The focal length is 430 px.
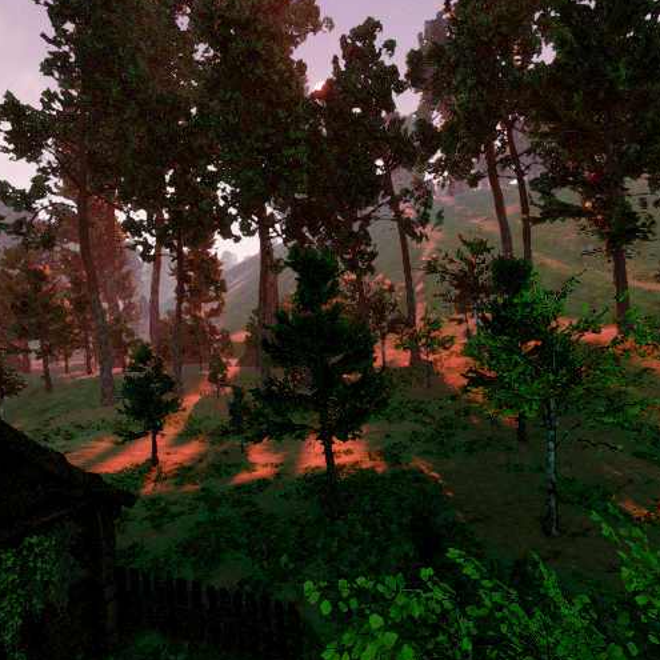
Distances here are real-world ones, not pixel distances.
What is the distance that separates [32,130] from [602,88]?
1582 inches

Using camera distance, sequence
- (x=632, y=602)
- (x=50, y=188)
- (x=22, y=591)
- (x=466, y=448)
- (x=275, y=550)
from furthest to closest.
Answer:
(x=50, y=188) → (x=466, y=448) → (x=275, y=550) → (x=632, y=602) → (x=22, y=591)

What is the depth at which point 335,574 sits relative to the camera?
37.3ft

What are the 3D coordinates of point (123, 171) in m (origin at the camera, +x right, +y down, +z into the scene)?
(-16.30, -12.57, 34.40)

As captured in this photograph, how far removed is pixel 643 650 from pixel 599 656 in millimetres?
6248

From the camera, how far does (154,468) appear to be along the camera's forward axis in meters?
21.8

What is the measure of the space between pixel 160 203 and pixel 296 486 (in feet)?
85.3

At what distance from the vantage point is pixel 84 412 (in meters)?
34.1

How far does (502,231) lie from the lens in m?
39.2

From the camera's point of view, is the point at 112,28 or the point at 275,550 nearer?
the point at 275,550

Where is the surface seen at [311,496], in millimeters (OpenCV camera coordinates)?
(-655, 6165, 15904)

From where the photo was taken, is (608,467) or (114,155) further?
(114,155)

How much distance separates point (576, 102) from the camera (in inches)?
1072

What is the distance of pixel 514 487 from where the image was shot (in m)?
16.0

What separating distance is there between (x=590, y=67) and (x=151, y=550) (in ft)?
112

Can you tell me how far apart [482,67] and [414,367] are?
2404cm

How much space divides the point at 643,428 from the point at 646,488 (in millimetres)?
5432

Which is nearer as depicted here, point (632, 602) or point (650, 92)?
point (632, 602)

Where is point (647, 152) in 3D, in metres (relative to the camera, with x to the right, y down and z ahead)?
(19.93, -11.10, 25.74)

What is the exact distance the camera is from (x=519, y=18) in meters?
31.9

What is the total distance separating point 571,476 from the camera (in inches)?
647

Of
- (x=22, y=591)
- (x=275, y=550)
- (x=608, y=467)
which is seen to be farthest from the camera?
(x=608, y=467)

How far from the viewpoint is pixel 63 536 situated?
9.83 meters
